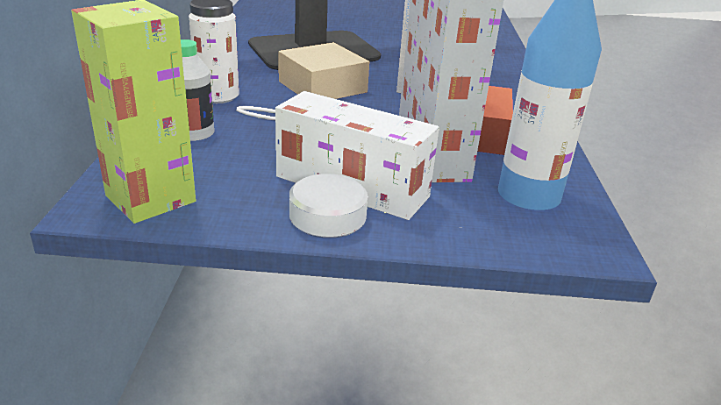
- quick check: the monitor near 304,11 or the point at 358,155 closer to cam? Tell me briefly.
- That's the point at 358,155.
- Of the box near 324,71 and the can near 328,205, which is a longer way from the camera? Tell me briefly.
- The box, it's more distant.
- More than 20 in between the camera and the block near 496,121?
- Yes
